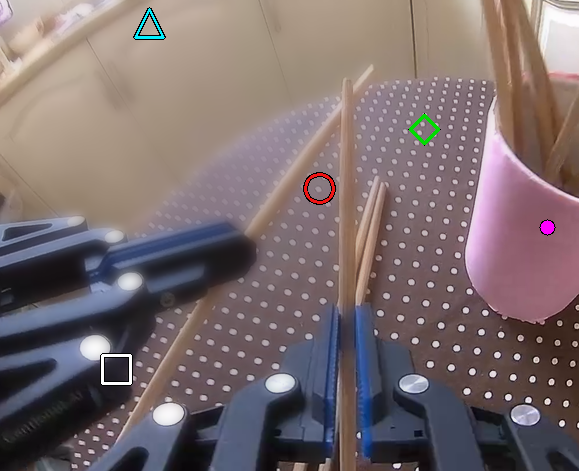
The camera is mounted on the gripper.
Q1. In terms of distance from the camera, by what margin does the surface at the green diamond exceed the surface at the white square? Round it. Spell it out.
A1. Seven inches

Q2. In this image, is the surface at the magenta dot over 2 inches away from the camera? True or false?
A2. True

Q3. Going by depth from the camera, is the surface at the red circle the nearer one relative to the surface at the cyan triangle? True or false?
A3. True

